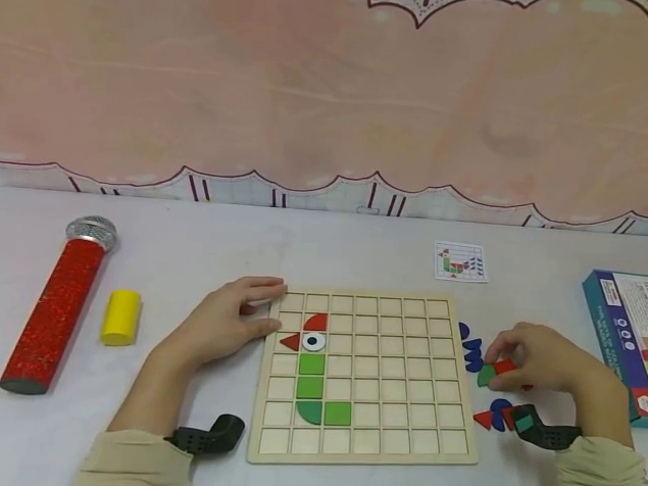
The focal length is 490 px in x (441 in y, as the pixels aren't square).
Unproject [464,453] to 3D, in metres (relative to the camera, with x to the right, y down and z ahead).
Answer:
(0.139, 0.231, 0.461)

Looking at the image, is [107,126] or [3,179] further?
[3,179]

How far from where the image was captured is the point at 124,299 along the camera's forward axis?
0.557m

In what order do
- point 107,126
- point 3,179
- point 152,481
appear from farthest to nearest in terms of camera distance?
point 3,179, point 107,126, point 152,481

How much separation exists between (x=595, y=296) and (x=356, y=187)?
351mm

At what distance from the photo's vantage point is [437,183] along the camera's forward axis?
651 mm

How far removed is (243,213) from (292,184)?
86 mm

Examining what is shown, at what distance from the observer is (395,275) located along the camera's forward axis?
24.58 inches

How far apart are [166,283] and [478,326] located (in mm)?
377

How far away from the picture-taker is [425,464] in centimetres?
45.7

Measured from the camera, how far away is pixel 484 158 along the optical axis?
23.84 inches

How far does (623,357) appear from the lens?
0.515 metres

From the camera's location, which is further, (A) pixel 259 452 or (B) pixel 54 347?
(B) pixel 54 347

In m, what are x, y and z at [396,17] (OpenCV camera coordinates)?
(0.069, -0.229, 0.458)

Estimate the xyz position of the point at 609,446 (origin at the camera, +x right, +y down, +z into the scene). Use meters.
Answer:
(0.241, 0.190, 0.375)

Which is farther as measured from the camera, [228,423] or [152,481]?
[228,423]

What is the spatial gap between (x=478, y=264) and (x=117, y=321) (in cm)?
43.8

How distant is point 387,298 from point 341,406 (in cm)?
16.0

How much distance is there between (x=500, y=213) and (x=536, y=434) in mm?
380

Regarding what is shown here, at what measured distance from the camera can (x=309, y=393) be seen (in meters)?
0.503

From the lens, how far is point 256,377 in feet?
1.688

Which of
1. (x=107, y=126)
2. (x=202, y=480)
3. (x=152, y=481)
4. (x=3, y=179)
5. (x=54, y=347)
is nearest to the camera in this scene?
(x=152, y=481)

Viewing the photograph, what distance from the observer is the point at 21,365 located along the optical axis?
0.492 m
